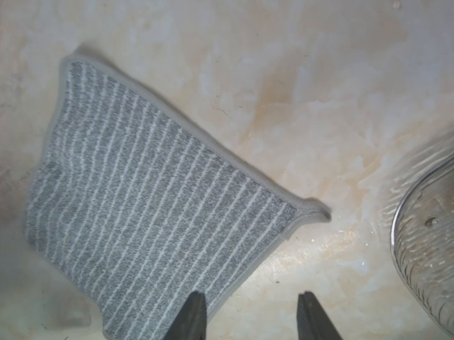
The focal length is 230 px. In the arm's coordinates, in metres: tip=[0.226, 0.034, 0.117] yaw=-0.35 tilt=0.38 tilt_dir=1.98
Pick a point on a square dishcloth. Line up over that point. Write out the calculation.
Square dishcloth: pixel (153, 216)
Spot straight below the gripper: (294, 199)
Gap right in the image ≈ -0.142 m
Gap up in the image ≈ -0.032 m
Image right, in the arm's axes = (cos(yaw), sin(yaw)) = (cos(-0.35), sin(-0.35)) = (0.939, -0.343)
Image up, in the arm's axes = (-sin(yaw), cos(yaw)) = (0.343, 0.939)
Move = gap right × image right + gap up × image up = -0.142 × (0.939, -0.343) + (-0.032) × (0.343, 0.939) = (-0.144, 0.019) m
Goal = tip + move = (0.226, 0.034) + (-0.144, 0.019) = (0.082, 0.053) m
Length of the move = √((-0.144)² + 0.019²) = 0.145 m
Already lined up (within 0.02 m)? 0.145 ≥ 0.02, so no
